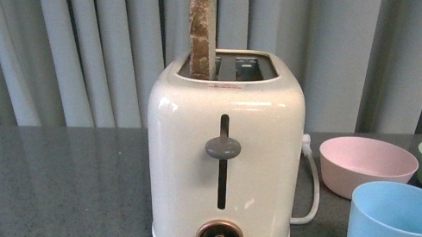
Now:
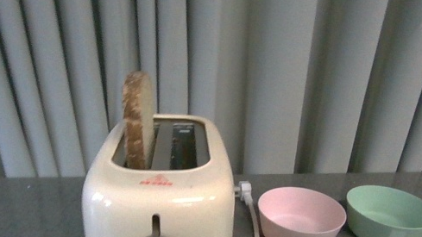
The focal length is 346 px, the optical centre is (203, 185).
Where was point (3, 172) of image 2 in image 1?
[64, 122]
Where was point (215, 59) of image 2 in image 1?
[278, 2]
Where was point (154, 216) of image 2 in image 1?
[223, 117]
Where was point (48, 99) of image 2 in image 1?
[109, 46]
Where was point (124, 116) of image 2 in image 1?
[191, 32]
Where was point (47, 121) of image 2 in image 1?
[107, 70]
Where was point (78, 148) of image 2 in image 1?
[136, 99]
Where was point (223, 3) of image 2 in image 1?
out of view
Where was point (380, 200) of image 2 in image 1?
out of view
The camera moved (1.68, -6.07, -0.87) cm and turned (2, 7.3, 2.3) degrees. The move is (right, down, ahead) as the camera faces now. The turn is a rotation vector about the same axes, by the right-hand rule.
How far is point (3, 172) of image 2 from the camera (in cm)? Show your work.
In image 1: (64, 122)
Lens distortion: small
Without the rotation = (64, 122) rotated by (-2, -7.3, -2.3) degrees = (8, 138)
Parallax in y = 138 − 172 = -34 px
Pixels from centre = 138 − 185 = -47 px
Depth = (focal length × move down − pixels from centre × move ahead) ÷ parallax = (346 × (-6.07) − (-47) × (-0.87)) ÷ (-34) = (-2100.22 − 40.89) ÷ (-34) = -2141.11 ÷ (-34) = 63.0 cm
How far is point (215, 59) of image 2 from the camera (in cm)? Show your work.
In image 1: (278, 2)
Lens distortion: small
Without the rotation = (278, 2) rotated by (-2, -7.3, -2.3) degrees = (225, 18)
Parallax in y = 18 − 59 = -41 px
Pixels from centre = 18 − 185 = -167 px
Depth = (focal length × move down − pixels from centre × move ahead) ÷ parallax = (346 × (-6.07) − (-167) × (-0.87)) ÷ (-41) = (-2100.22 − 145.29) ÷ (-41) = -2245.51 ÷ (-41) = 54.8 cm
